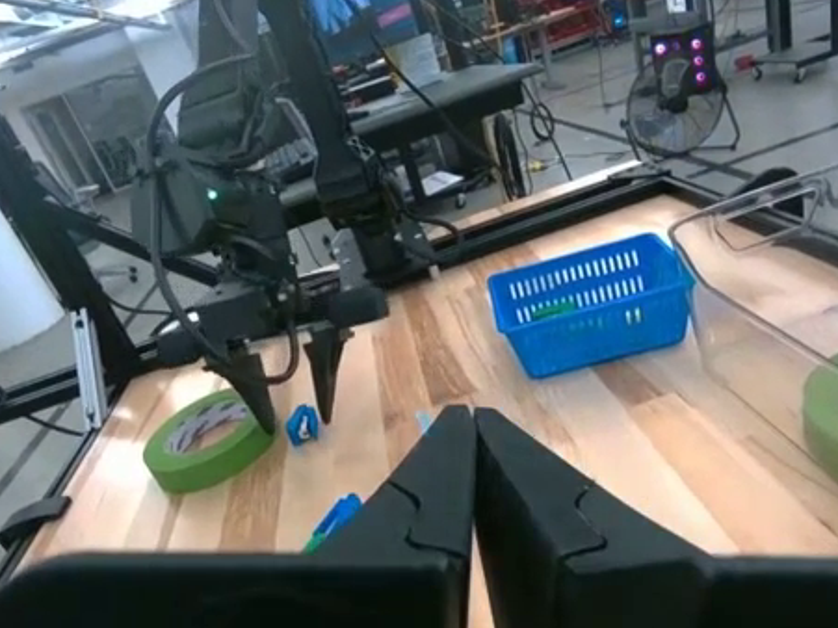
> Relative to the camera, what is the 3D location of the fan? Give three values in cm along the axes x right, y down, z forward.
(150.7, -128.4, 341.4)
